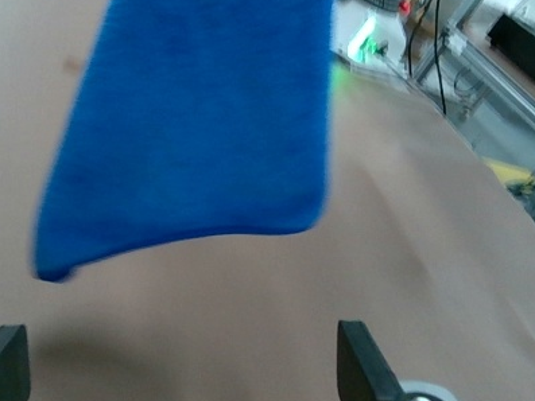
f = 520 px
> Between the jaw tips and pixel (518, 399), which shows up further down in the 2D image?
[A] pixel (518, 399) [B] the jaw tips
A
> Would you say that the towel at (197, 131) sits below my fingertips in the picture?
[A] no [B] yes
A
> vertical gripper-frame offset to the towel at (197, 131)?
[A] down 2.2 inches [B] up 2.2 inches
B
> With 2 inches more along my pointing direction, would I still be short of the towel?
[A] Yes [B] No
A
